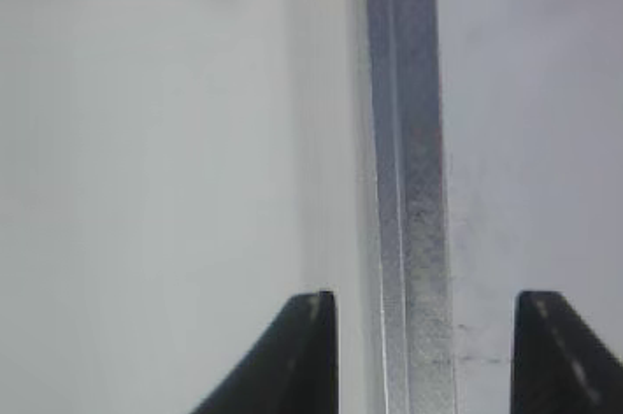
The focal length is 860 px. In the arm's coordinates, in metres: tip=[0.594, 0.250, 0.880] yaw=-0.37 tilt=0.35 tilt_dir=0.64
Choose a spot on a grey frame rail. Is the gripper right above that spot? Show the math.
Grey frame rail: at (408, 174)
Going straight down, the gripper lands at: (357, 257)
Offset right in the image ~ 0.012 m
Offset up in the image ~ 0.020 m
Image right, in the arm's axes = (cos(yaw), sin(yaw)) = (cos(-0.37), sin(-0.37)) = (0.932, -0.362)
Image up, in the arm's axes = (-sin(yaw), cos(yaw)) = (0.362, 0.932)
Move = offset right * image right + offset up * image up = 0.012 * (0.932, -0.362) + 0.020 * (0.362, 0.932) = (0.018, 0.014) m
Target = tip + move = (0.594, 0.250) + (0.018, 0.014) = (0.612, 0.264) m
Length of the move = sqrt(0.018**2 + 0.014**2) = 0.023 m
Lined up (within 0.02 m)? 0.023 >= 0.02, so no
